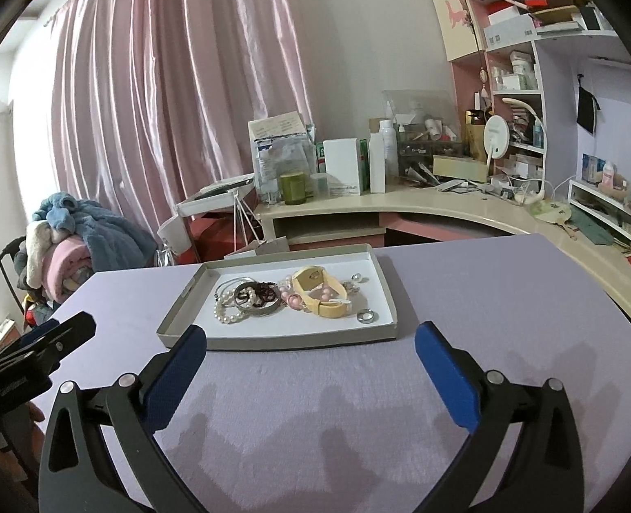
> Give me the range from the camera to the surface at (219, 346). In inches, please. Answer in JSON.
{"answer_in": 10.4}
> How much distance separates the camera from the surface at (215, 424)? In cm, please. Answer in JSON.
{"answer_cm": 18.5}
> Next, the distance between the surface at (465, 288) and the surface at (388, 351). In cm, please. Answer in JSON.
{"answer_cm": 15.8}
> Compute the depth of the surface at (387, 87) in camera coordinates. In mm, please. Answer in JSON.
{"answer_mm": 888}
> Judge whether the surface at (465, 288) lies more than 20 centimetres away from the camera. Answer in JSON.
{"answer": true}
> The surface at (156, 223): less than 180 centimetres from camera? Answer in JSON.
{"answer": true}
